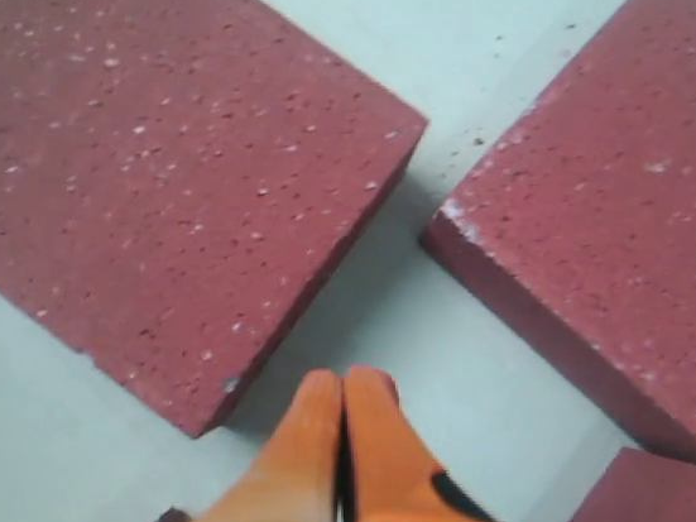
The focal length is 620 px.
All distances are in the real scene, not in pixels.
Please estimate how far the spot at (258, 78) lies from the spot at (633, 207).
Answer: It's about 12.2 cm.
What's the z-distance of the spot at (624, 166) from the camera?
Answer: Its depth is about 19.6 cm.
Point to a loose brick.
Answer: (163, 163)
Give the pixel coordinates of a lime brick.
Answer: I can't spot any lime brick.
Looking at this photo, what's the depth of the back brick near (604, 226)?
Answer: 19.3 cm.
